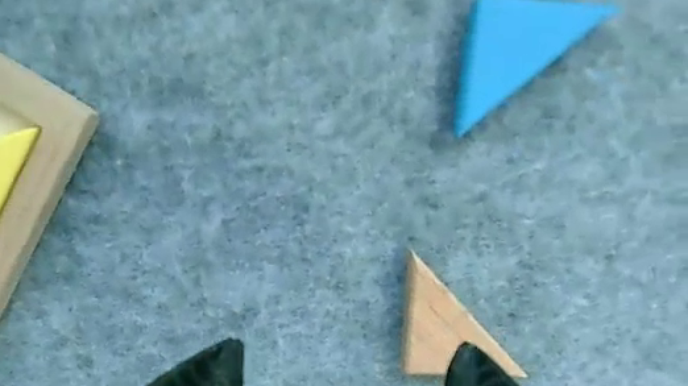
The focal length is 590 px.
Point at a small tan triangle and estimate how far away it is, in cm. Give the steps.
Pixel: (438, 324)
Endpoints: (405, 372), (470, 312)
Size in the image = √((470 − 405)² + (372 − 312)²) = 88 px
Real size ≈ 2.5 cm
Depth = focal length × real size / size in the image = 590 × 2.5 / 88 = 16.8 cm
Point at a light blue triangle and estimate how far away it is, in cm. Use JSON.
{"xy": [517, 48], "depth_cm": 15.0}
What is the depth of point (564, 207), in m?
0.165
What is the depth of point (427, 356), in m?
0.168
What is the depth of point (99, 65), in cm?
16.4
